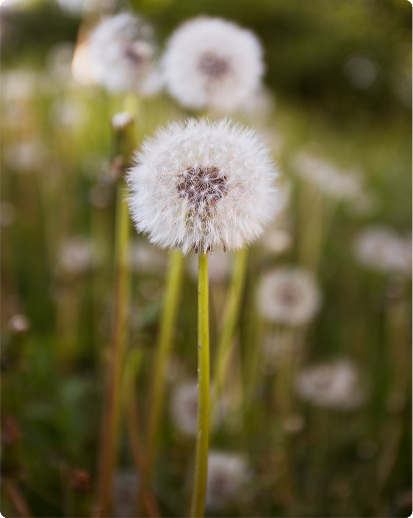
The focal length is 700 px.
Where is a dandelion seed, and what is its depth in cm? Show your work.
Pixel: (203, 186)
Edges: (131, 193), (273, 181)
Size in the image = sqrt((273 - 131)**2 + (193 - 181)**2) = 143 px
True size ~ 4.5 cm
Distance = focal length * true size / size in the image = 700 * 4.5 / 143 = 22.0 cm
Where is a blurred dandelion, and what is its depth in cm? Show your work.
Pixel: (212, 65)
Edges: (165, 55), (261, 74)
Size in the image = sqrt((261 - 165)**2 + (74 - 55)**2) = 98 px
True size ~ 4.1 cm
Distance = focal length * true size / size in the image = 700 * 4.1 / 98 = 29.3 cm
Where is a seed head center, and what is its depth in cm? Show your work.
Pixel: (203, 186)
Edges: (177, 187), (227, 186)
Size in the image = sqrt((227 - 177)**2 + (187 - 186)**2) = 50 px
True size ~ 1.6 cm
Distance = focal length * true size / size in the image = 700 * 1.6 / 50 = 22.4 cm
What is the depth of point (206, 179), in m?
0.216
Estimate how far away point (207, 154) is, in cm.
21.8
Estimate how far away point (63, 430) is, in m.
0.347
